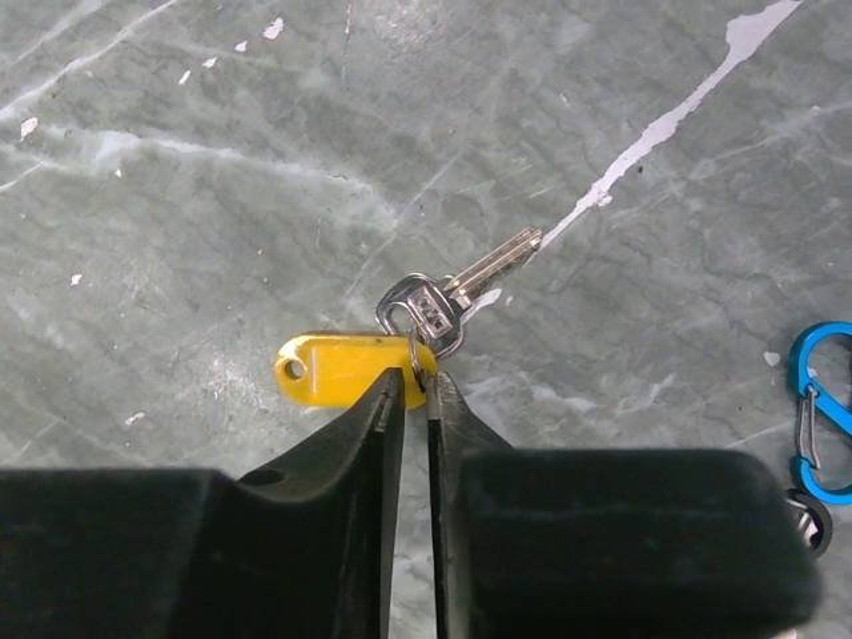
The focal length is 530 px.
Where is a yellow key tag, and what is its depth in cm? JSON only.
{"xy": [329, 369], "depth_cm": 15.3}
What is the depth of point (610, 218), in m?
0.15
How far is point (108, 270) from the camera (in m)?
0.16
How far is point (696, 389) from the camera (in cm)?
15.1
